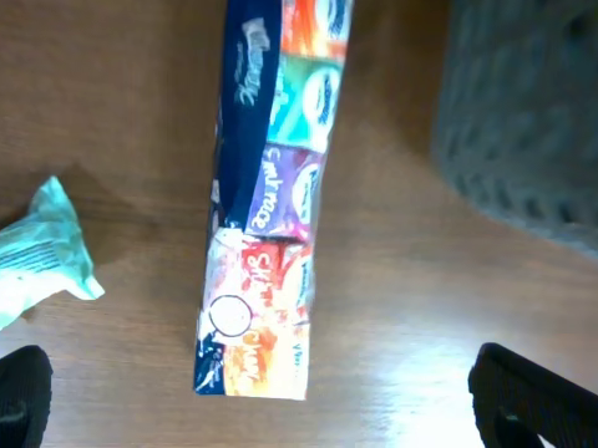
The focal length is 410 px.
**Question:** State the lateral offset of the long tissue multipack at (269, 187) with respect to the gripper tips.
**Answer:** 3 millimetres to the left

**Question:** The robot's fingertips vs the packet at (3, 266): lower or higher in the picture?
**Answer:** lower

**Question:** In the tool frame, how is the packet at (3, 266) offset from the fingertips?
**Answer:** 159 millimetres to the left, then 53 millimetres down, then 128 millimetres forward

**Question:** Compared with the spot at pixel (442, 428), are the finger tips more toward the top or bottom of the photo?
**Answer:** top

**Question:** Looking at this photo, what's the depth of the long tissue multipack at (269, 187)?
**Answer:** about 235 millimetres

